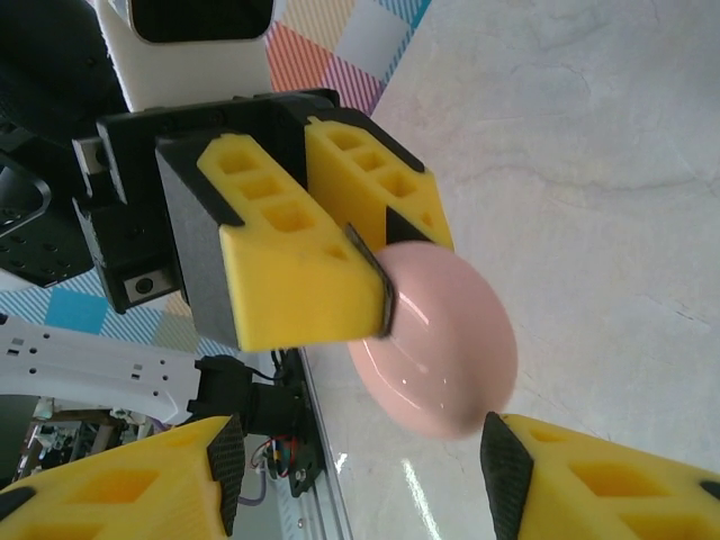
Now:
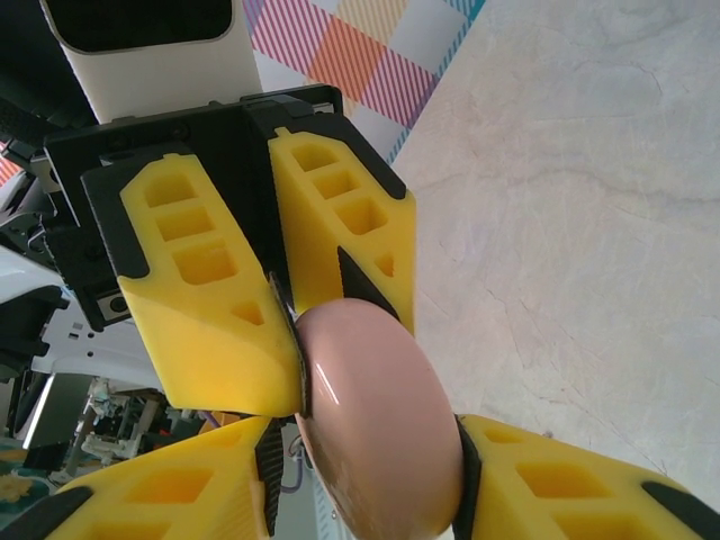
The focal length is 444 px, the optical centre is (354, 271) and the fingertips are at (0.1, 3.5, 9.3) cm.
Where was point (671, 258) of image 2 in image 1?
[606, 243]
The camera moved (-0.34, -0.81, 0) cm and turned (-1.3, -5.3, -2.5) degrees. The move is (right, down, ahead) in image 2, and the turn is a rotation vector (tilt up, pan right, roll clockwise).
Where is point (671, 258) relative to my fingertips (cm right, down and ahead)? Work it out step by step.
In image 1: (606, 243)
Lens distortion: small
Without the rotation = (606, 243) rotated by (1.3, 5.3, 2.5) degrees = (665, 244)
Shift in y = 244 - 258 = -14 px
Pixels from centre = 244 - 271 = -27 px
Depth = (focal length × move down - pixels from centre × move ahead) / shift = (444 × (-0.81) - (-27) × 0) / (-14) = (-359.64 - 0) / (-14) = -359.64 / (-14) = 25.7 cm
Right of the camera ≈ 18.6 cm
Down from the camera ≈ -0.8 cm
Offset = (right, down, depth) - fingertips = (18.6, -0.8, 25.7) - (0.1, 3.5, 9.3) = (18.5, -4.3, 16.4) cm
Would closing now pinch that exact spot? no
